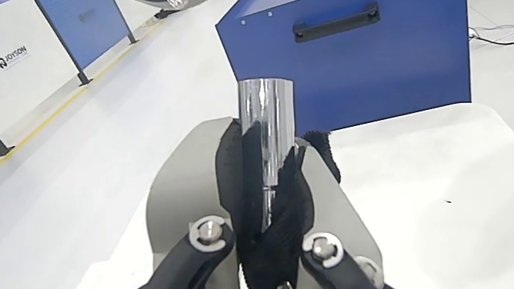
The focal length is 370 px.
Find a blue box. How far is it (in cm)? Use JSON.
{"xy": [352, 44], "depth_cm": 61.7}
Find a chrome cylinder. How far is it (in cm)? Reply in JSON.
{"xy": [264, 118], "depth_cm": 12.4}
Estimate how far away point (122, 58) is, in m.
4.845
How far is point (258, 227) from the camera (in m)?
0.118
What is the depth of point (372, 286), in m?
0.081
